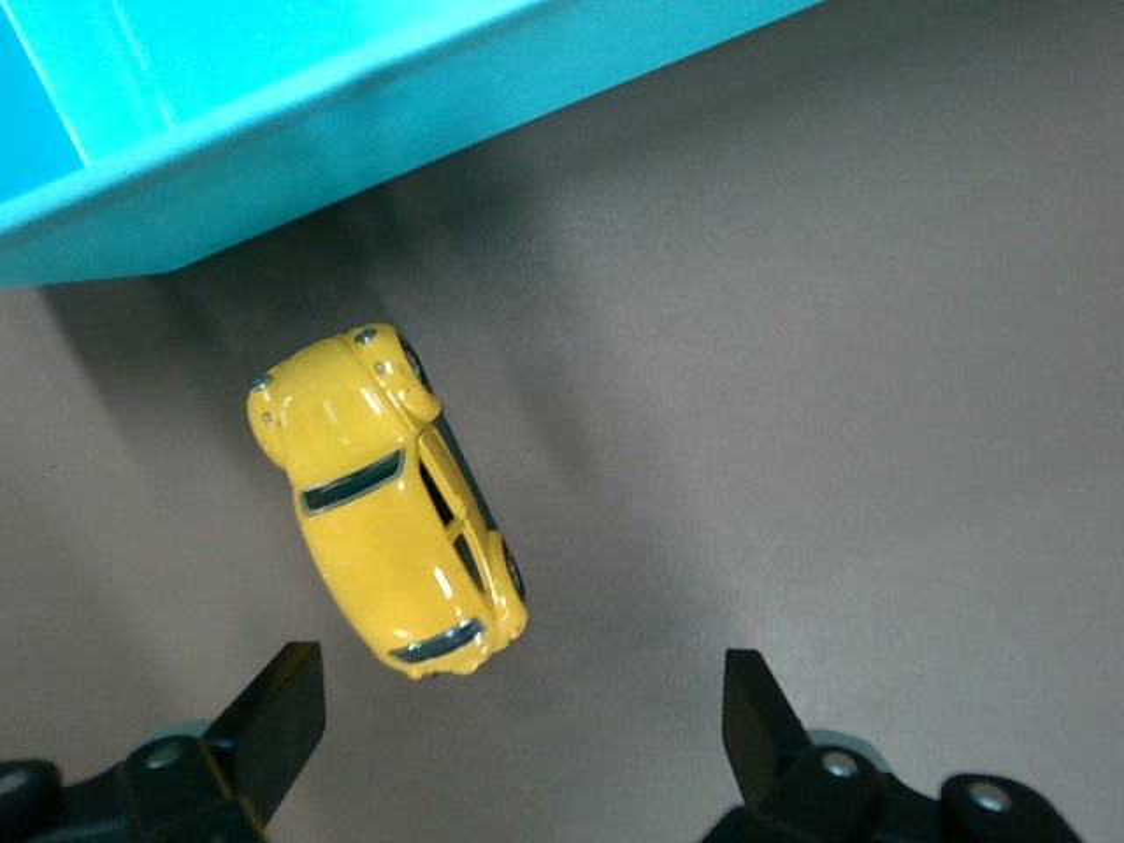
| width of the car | 4.9 cm. |
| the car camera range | 17.5 cm. |
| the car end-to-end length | 10.4 cm. |
